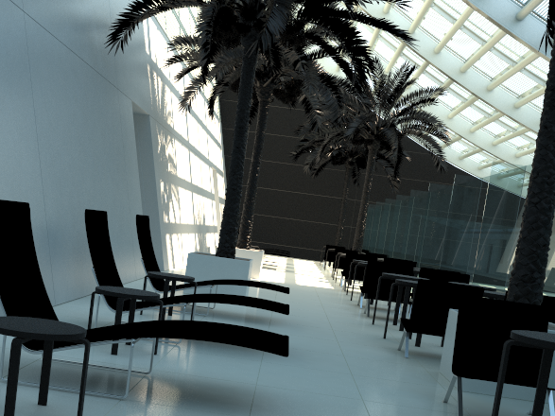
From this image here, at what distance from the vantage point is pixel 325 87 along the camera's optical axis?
19.0 metres

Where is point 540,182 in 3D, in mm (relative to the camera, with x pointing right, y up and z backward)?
(2388, 216, -7787)

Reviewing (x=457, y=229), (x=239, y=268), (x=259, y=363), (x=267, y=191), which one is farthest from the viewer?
(x=267, y=191)

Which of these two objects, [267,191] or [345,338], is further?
[267,191]

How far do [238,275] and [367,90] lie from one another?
14.3 m

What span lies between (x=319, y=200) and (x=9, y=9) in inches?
1175

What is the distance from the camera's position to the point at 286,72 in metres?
19.2

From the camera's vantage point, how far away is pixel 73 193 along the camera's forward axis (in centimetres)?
1059

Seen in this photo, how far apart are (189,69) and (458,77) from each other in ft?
30.5

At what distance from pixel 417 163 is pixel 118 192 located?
26.3 m

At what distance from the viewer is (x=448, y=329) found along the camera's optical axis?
815 centimetres

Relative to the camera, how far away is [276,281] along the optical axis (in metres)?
19.3

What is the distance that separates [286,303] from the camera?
1380 centimetres

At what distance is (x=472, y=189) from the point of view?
51.9 ft

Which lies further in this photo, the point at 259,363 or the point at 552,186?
the point at 552,186

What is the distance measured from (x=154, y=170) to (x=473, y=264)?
267 inches

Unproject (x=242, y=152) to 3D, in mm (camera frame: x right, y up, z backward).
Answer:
(-579, 880, -13647)

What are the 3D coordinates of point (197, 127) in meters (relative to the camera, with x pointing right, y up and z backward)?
(-2.63, 2.58, -27.24)

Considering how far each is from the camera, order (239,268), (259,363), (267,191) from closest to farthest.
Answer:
(259,363) → (239,268) → (267,191)

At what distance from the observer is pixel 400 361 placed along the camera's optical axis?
8.62m

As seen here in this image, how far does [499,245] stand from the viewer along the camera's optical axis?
1294 cm

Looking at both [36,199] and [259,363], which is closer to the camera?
[259,363]

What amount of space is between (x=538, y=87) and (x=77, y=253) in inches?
678
